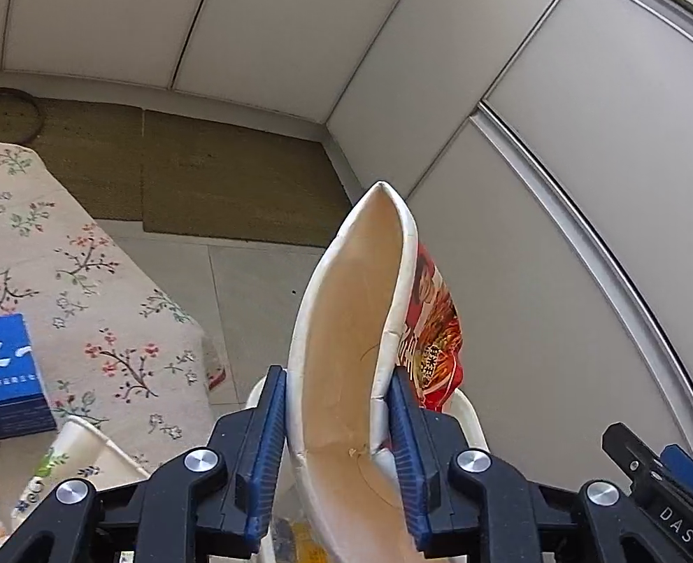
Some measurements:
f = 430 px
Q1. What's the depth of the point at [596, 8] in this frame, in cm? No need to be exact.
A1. Roughly 45 cm.

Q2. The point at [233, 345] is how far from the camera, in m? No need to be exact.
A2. The depth is 0.62 m.

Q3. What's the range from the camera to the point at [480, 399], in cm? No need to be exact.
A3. 63 cm from the camera.

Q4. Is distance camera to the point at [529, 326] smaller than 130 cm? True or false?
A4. true

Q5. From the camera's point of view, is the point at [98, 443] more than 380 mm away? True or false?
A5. false

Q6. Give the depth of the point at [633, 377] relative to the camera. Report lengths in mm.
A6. 426 mm from the camera.

